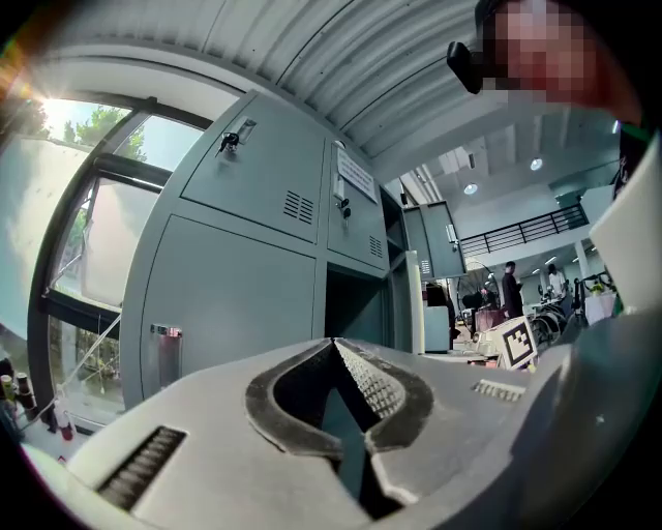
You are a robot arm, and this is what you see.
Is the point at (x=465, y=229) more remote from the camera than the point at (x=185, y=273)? Yes
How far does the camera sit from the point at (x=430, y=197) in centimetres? 469.9
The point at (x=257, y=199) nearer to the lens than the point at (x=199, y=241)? No
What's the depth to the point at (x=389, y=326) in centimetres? 45.0
